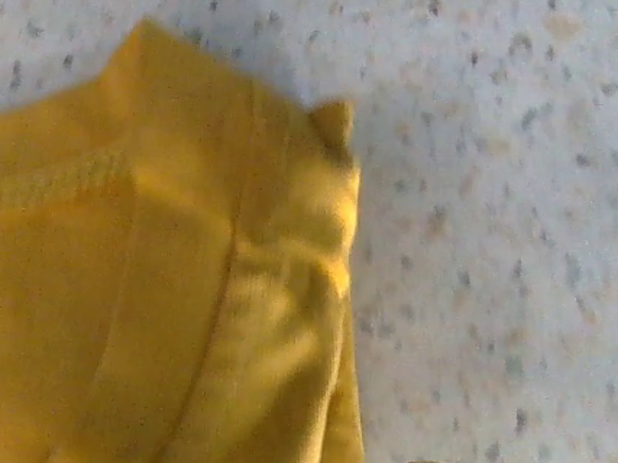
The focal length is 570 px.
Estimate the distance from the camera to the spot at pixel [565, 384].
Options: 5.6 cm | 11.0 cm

11.0 cm

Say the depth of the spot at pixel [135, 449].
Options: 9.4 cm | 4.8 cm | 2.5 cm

9.4 cm

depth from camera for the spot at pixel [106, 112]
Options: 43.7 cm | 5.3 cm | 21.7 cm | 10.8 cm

10.8 cm

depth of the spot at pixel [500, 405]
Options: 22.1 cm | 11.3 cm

11.3 cm

